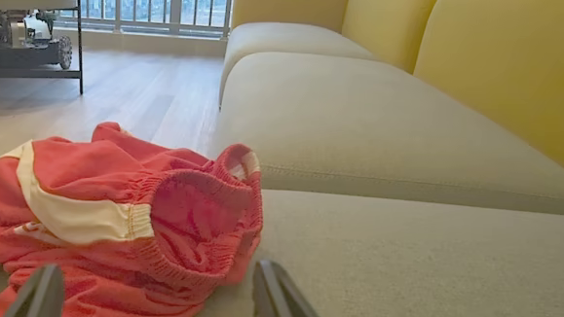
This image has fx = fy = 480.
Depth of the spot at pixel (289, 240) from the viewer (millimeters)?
~431 millimeters.

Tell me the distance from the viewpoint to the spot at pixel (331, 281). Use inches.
~14.7 inches.

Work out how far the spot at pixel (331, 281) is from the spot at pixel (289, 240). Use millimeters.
~68 millimeters.

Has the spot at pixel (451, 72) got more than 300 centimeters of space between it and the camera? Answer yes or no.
No.

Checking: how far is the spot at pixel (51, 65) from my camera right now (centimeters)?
~268.6 centimeters.

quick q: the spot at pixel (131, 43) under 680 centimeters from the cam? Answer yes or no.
Yes.

